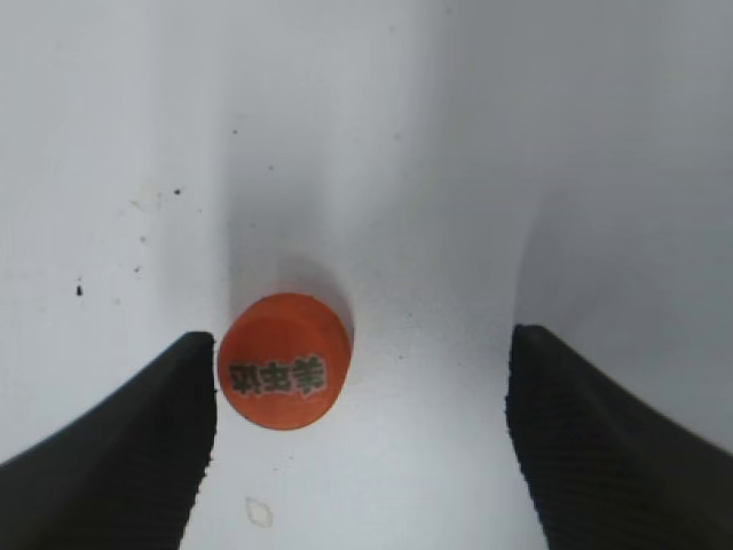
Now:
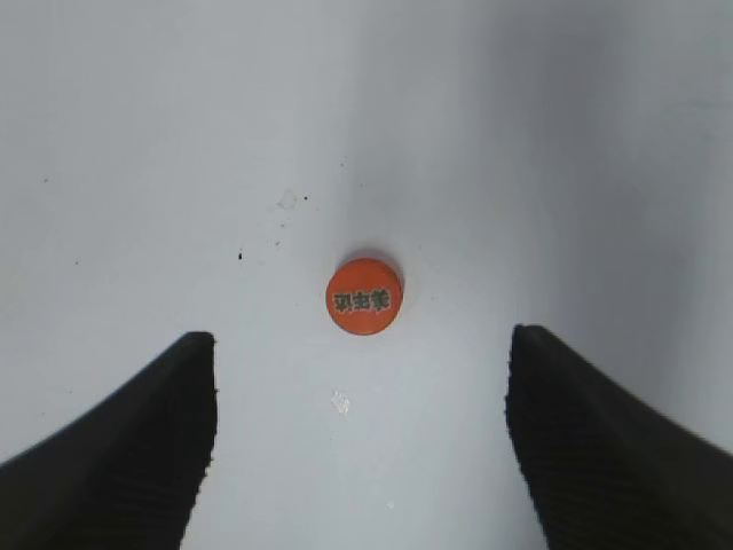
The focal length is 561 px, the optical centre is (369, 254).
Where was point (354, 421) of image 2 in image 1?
[285, 538]
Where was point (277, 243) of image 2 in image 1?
[136, 268]
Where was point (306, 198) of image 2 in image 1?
[178, 192]
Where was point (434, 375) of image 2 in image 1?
[408, 476]
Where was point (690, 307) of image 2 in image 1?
out of view
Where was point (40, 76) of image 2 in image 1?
out of view
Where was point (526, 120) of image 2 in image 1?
[570, 40]
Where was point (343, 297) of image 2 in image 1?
[244, 370]
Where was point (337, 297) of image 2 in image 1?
[234, 370]
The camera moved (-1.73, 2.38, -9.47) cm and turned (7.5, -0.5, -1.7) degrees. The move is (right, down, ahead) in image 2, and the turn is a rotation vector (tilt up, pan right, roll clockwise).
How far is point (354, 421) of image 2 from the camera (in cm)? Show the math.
Same point in image 1: (285, 538)
Lens distortion: small
Corrected for the turn = (285, 538) rotated by (-7.5, 0.5, 1.7) degrees = (273, 634)
Shift in y = 634 - 421 = 213 px
Pixels from centre = 634 - 254 = 380 px
Depth = (focal length * move down - pixels from centre * move ahead) / shift = (561 * 2.38 - 380 * (-9.47)) / 213 = (1335.18 - (-3598.6)) / 213 = 4933.78 / 213 = 23.2 cm
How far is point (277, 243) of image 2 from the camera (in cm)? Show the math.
Same point in image 1: (136, 268)
Lens distortion: small
Corrected for the turn = (136, 268) rotated by (-7.5, 0.5, 1.7) degrees = (138, 335)
Shift in x = 138 - 277 = -139 px
Pixels from centre = 138 - 369 = -231 px
Depth = (focal length * move right - pixels from centre * move ahead) / shift = (561 * (-1.73) - (-231) * (-9.47)) / (-139) = (-970.53 - 2187.57) / (-139) = -3158.1 / (-139) = 22.7 cm
